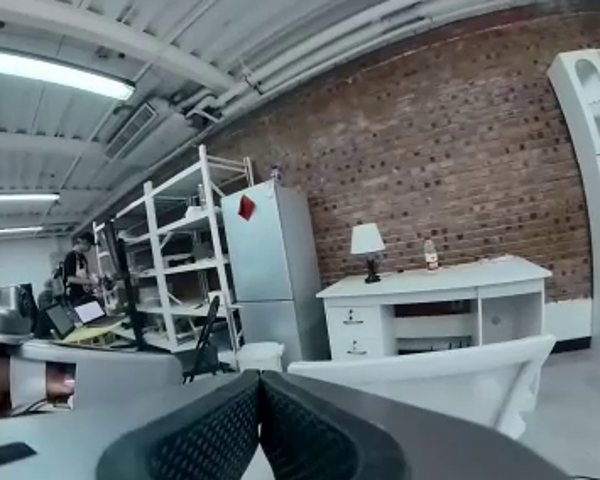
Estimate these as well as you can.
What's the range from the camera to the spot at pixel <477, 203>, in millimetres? Roughly 1654 millimetres.
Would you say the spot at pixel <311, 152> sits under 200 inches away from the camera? Yep.
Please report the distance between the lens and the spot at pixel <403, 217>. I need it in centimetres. The spot at pixel <403, 217> sits about 191.6 centimetres away.
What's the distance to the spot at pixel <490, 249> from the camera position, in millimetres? It's about 1626 millimetres away.
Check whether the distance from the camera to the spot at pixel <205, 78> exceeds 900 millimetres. Yep.
